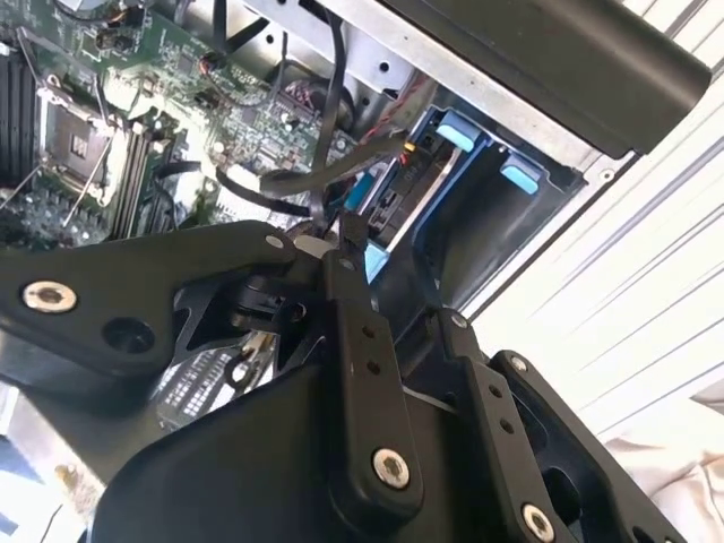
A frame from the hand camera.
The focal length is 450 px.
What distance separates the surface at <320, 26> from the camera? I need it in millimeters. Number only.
225

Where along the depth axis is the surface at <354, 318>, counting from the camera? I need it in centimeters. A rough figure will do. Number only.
9

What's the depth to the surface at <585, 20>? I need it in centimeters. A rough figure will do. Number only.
14

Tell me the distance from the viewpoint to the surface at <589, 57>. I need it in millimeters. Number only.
148

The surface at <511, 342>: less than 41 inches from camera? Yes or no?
Yes.

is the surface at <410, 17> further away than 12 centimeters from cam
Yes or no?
Yes.

